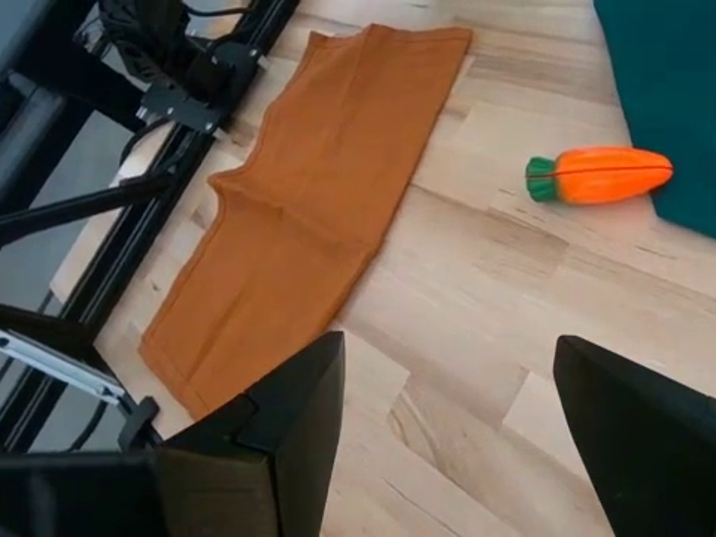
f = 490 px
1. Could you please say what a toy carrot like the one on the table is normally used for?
Pretend play
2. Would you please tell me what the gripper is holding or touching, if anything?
The gripper doesn't appear to be holding or touching anything.
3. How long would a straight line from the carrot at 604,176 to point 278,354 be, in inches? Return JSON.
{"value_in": 12.0}
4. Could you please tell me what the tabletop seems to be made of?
Light-coloured wood
